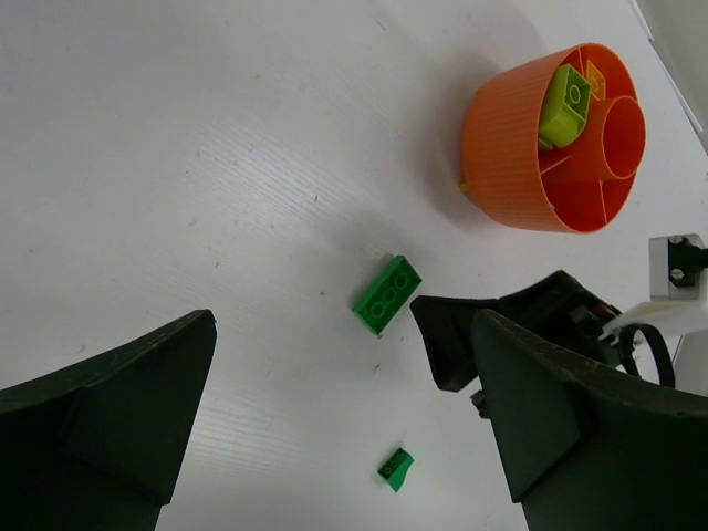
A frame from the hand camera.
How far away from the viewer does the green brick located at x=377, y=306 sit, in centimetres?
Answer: 36.6
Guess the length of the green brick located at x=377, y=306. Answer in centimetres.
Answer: 6.4
